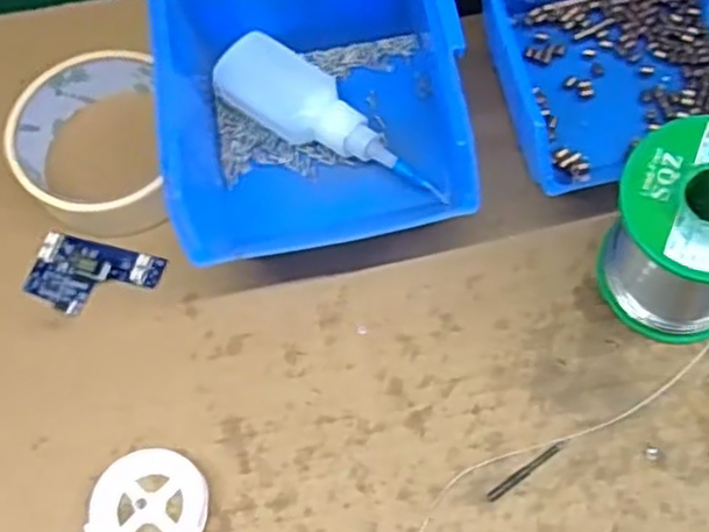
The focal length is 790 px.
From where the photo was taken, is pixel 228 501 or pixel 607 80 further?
pixel 607 80

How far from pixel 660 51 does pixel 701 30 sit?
0.078 feet

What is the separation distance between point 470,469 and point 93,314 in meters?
0.186

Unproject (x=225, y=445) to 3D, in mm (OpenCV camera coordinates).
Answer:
(-54, 77, 343)

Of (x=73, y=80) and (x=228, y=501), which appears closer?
(x=228, y=501)

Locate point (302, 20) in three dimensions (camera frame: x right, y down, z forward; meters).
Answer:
(-0.023, -0.117, 0.404)

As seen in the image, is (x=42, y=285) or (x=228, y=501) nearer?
(x=228, y=501)

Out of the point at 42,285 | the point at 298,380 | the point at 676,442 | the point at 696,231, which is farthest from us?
the point at 42,285

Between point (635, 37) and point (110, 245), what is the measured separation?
27.2cm

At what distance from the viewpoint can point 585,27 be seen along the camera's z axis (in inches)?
15.63

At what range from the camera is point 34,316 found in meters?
0.382

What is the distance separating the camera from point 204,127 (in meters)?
0.403

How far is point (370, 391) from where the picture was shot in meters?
0.344

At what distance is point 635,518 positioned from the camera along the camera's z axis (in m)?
0.302

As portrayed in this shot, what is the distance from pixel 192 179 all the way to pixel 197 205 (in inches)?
0.47

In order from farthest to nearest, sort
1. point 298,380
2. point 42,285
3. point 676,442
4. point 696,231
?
point 42,285 > point 298,380 > point 676,442 > point 696,231

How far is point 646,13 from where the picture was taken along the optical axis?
395 millimetres

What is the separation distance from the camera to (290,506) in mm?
328

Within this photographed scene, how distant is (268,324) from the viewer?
14.33 inches

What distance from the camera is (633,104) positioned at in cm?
37.6

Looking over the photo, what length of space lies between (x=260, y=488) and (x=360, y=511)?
1.72 inches

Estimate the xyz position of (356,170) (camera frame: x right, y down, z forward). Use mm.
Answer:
(2, -45, 386)

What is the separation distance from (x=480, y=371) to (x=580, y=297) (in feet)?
0.188
